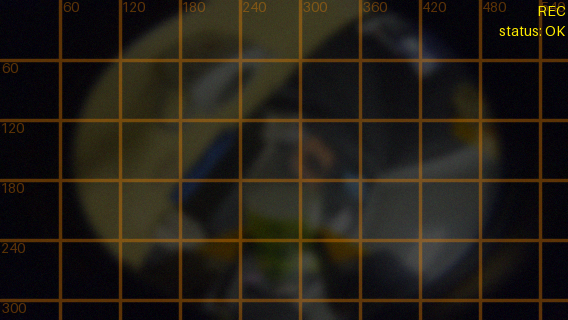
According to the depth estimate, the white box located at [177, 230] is 0.348 m from the camera.
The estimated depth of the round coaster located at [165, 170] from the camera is 0.224 m.
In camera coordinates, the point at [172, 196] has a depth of 0.348 m.
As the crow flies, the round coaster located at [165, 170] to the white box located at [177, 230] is 0.320 m.
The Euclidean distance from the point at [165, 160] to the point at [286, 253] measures 0.275 m.
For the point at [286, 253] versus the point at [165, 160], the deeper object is the point at [165, 160].
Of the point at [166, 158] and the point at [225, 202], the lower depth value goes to the point at [166, 158].
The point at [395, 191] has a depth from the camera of 2.057 m.
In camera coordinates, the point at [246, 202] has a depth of 0.099 m.
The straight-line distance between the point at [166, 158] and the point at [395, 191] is 3.025 m.
